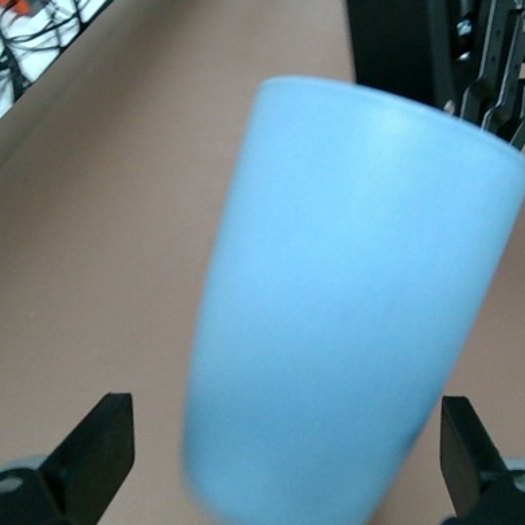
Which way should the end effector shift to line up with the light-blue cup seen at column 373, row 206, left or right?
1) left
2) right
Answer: 2
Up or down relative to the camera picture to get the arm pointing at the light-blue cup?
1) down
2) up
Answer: 2
